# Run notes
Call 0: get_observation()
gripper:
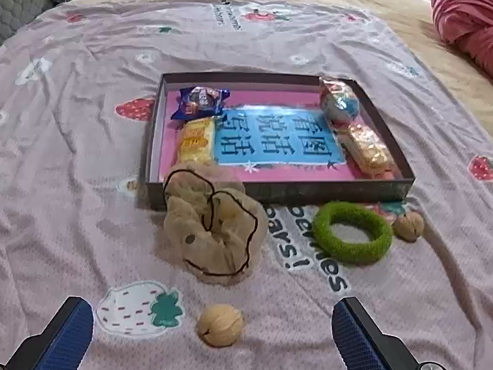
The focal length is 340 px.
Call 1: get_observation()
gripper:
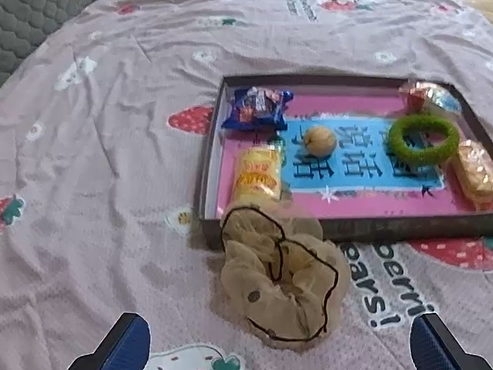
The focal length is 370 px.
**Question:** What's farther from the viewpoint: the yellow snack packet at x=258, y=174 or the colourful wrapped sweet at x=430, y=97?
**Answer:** Farther: the colourful wrapped sweet

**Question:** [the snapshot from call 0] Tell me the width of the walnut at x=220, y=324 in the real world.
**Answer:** Something like 3.4 cm.

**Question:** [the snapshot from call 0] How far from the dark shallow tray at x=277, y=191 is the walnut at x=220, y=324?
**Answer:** Estimated: 15.7 cm.

